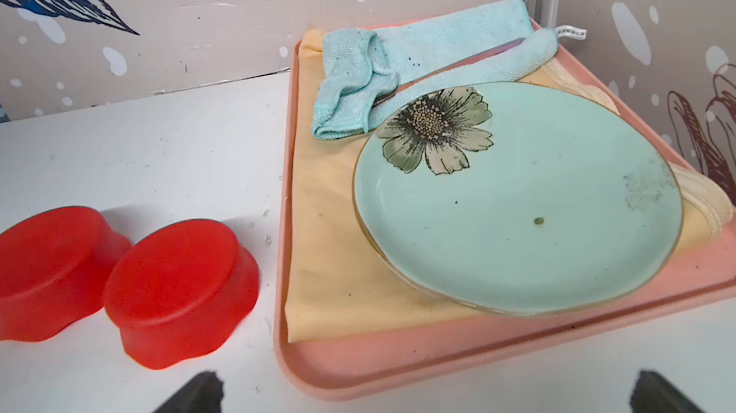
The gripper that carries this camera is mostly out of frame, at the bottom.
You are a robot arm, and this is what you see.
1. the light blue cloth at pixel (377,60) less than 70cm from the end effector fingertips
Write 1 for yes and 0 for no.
1
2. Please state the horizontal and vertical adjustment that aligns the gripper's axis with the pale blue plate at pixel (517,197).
right: 5.8cm / down: 5.2cm
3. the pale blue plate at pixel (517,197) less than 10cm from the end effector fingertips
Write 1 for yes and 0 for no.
0
